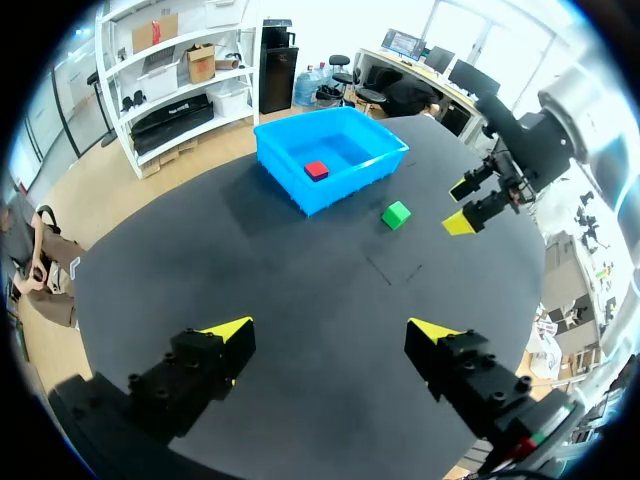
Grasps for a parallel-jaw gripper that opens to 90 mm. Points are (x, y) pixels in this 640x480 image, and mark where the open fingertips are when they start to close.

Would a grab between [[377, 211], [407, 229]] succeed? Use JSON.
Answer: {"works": true}

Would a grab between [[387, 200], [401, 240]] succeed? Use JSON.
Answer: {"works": true}

